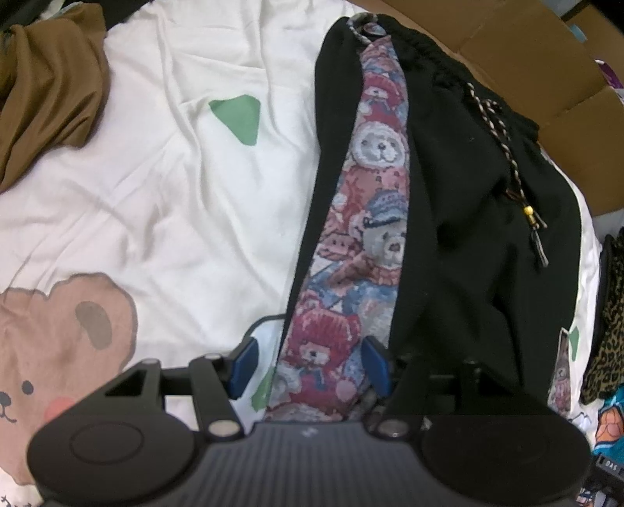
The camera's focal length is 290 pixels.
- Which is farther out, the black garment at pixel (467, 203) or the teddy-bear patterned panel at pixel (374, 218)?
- the black garment
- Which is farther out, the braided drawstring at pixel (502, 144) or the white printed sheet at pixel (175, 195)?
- the braided drawstring
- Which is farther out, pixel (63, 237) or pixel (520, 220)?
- pixel (520, 220)
